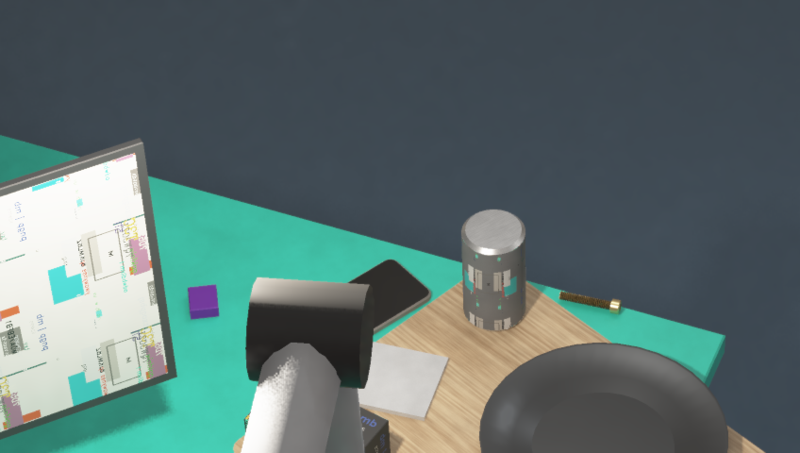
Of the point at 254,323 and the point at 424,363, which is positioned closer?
the point at 254,323

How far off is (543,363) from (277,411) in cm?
79.7

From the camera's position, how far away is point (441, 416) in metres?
2.62

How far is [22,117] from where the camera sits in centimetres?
424.7

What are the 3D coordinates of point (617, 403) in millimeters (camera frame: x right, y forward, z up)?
(222, 2617, -180)

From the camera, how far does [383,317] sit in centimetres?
270.9

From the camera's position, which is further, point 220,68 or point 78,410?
point 220,68

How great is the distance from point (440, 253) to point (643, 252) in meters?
0.32

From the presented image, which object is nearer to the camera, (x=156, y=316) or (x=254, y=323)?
(x=254, y=323)

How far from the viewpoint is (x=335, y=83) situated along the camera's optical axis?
14.036ft

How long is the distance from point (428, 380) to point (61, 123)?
1.72m

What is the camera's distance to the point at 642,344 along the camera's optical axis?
267.9cm

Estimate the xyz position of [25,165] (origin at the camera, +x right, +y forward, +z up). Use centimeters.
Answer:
(-42.5, 290.7, 6.9)

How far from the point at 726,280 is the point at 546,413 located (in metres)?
1.36

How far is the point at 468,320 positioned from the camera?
2.71 metres

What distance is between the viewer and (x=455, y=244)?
13.124 ft

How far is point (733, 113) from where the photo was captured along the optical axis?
13.748 ft
